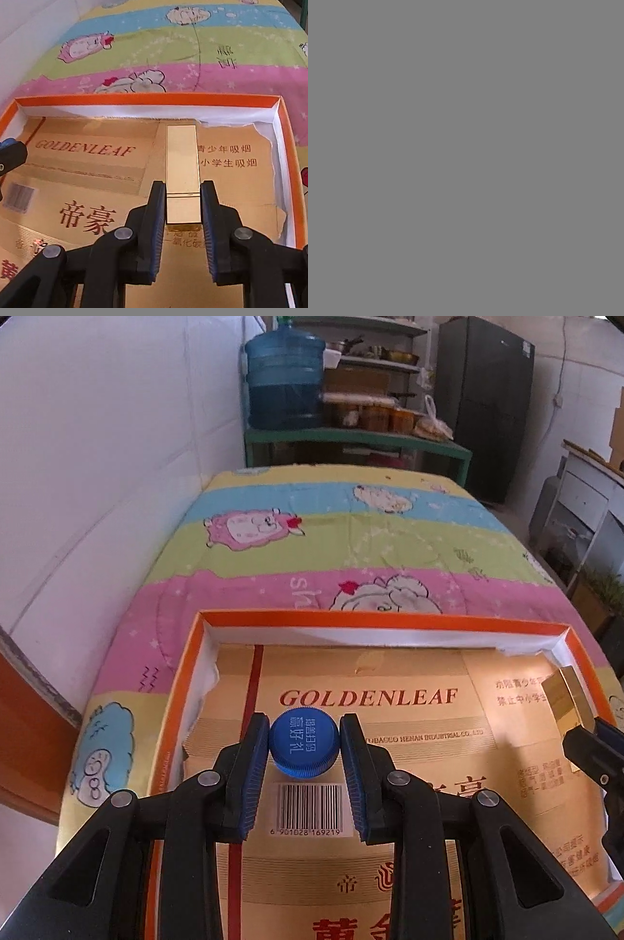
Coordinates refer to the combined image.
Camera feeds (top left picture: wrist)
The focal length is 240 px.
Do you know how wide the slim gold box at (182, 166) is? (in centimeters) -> 2 centimeters.
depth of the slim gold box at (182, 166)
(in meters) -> 0.12 meters.
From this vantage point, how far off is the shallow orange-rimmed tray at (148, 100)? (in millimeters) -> 216 millimeters.
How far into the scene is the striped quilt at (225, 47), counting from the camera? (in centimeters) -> 32 centimeters.
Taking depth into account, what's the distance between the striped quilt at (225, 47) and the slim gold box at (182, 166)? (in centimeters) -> 25 centimeters.
